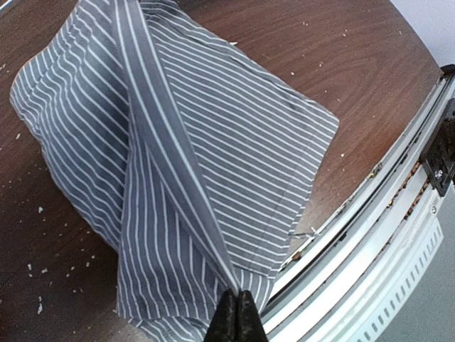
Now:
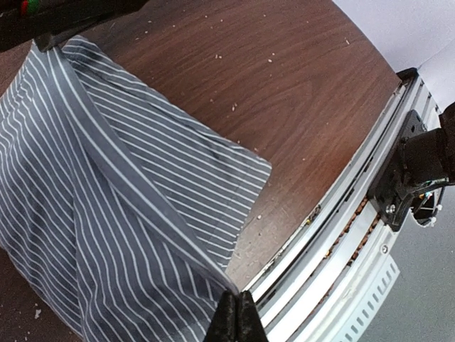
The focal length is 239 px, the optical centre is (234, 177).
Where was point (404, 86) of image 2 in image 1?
[444, 79]
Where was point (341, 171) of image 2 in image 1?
[400, 134]
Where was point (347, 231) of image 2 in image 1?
[404, 187]
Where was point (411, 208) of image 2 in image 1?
[453, 180]
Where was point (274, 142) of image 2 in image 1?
[352, 99]
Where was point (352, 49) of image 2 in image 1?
[404, 39]
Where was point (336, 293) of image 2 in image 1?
[396, 243]
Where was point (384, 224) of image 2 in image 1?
[433, 188]
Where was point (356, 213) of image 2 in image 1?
[411, 173]
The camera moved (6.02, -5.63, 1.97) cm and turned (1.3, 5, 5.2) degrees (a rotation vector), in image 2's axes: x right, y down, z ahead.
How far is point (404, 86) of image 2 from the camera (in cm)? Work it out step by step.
Match in image 1: (444, 79)
Lens distortion: too large to triangulate
Estimated depth ≈ 31.6 cm
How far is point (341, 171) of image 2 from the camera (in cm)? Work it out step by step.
Match in image 1: (400, 134)
Lens distortion: too large to triangulate
Estimated depth ≈ 23.6 cm
